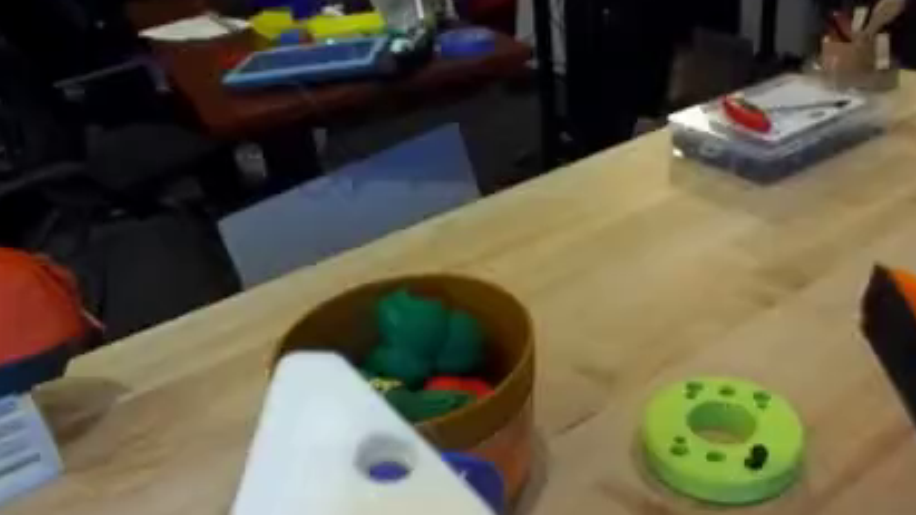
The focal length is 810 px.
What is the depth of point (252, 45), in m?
1.873
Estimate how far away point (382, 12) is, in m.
1.877
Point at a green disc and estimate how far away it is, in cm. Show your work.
Location: (725, 442)
Edges: (642, 440), (803, 440)
Size in the image = 803 - 642 = 161 px
True size ~ 8.5 cm
Distance = focal length * true size / size in the image = 810 * 8.5 / 161 = 42.8 cm
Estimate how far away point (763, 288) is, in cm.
60.5
